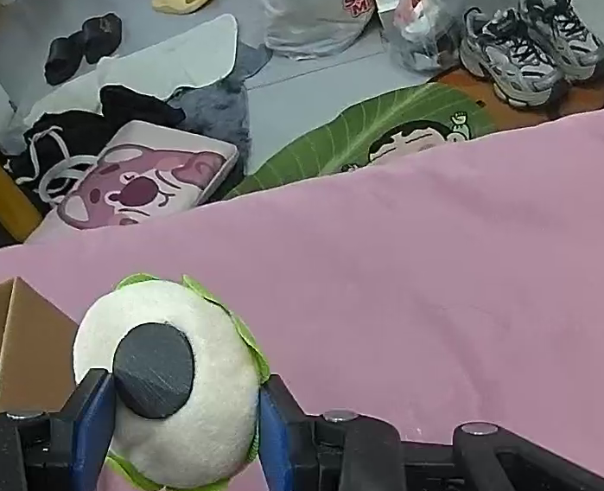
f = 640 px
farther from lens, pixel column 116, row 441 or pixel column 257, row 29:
Pixel column 257, row 29
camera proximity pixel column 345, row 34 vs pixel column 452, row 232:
Pixel column 452, row 232
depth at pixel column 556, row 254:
13.9 inches
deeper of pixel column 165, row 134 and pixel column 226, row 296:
Pixel column 165, row 134
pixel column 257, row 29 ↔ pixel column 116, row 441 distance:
59.6 inches
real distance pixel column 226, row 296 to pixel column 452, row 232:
6.0 inches
